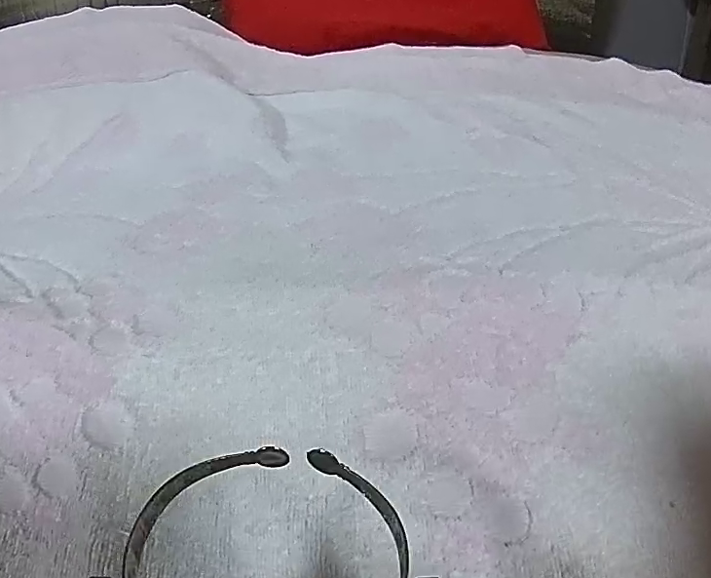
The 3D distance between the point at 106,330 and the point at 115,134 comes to 23.4 cm.
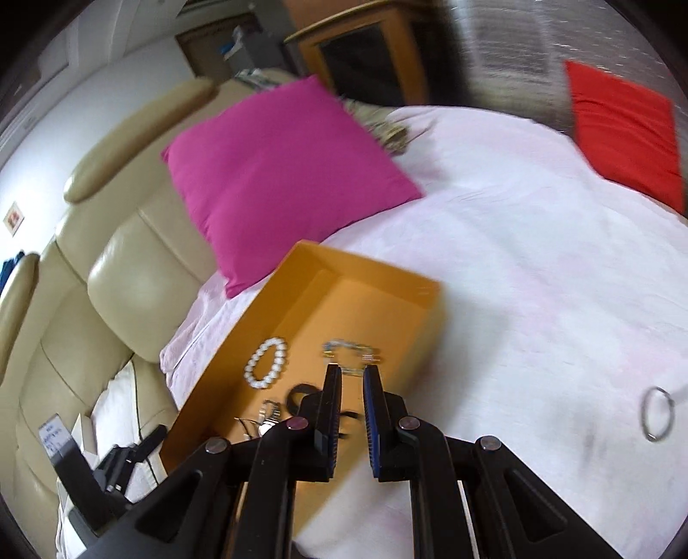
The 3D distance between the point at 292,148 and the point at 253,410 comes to 39.3 cm.
